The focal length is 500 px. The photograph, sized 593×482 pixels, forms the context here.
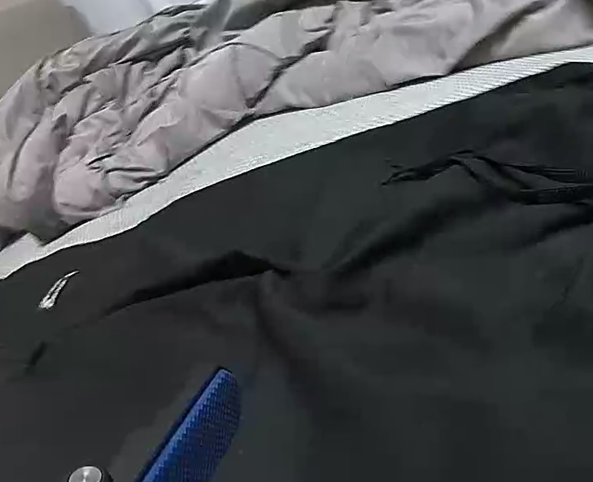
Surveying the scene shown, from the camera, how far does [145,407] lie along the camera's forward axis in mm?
279

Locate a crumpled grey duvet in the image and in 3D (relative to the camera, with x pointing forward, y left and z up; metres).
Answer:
(424, 22), at (0.620, -0.159, 0.296)

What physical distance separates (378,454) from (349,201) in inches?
9.56

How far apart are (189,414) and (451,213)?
8.58 inches

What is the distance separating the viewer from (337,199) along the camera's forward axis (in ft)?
1.315

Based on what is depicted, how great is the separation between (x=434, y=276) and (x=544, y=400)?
0.095 meters

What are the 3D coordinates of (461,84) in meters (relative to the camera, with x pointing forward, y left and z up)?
(0.550, -0.188, 0.185)

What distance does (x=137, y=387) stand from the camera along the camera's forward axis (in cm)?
29.6

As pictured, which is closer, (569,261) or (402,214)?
(569,261)

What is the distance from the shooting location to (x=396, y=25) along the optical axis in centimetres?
65.0

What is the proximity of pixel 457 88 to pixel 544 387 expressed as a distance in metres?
0.462

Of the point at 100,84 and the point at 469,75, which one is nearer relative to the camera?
the point at 469,75

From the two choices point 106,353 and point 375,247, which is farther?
point 106,353

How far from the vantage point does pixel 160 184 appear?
0.780 meters

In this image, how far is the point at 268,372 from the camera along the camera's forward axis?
241 millimetres

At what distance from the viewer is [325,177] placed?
1.480 feet

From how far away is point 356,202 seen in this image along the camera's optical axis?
38.3 cm

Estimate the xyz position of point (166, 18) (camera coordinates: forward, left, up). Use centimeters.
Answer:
(103.2, 31.8, 48.1)
